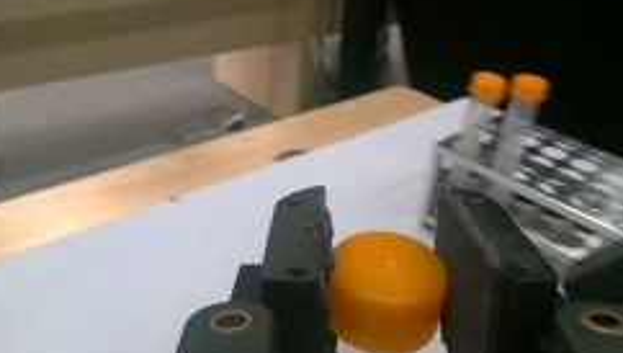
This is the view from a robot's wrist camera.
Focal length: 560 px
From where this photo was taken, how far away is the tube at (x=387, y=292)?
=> 0.09 metres
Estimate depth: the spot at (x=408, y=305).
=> 0.09 metres
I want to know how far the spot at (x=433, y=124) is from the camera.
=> 0.61 metres
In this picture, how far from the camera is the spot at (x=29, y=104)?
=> 2.15 metres
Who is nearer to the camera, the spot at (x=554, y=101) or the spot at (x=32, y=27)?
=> The spot at (x=554, y=101)
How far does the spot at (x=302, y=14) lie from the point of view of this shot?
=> 1.85 metres
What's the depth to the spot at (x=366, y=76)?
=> 1.65 metres
